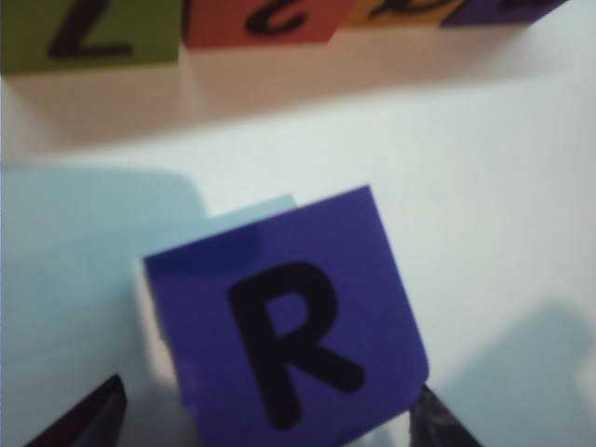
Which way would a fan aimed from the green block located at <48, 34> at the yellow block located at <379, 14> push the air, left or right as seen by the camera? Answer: Right.
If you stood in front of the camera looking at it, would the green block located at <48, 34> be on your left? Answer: No.
